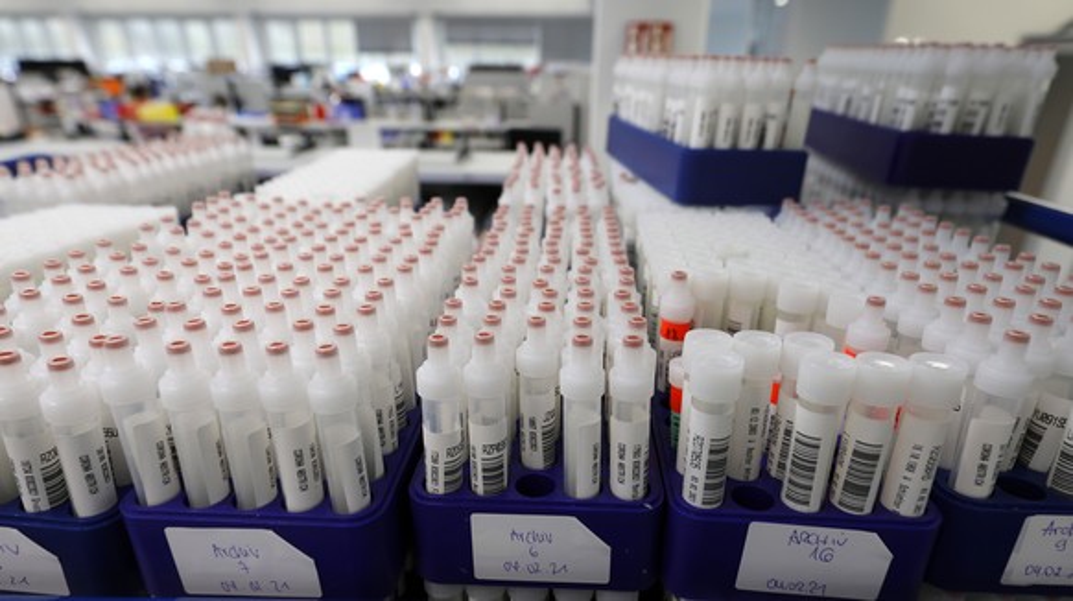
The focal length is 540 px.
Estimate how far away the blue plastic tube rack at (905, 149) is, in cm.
48.4
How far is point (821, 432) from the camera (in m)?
0.199
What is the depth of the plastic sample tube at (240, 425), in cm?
21.1
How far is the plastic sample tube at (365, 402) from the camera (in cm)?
22.8
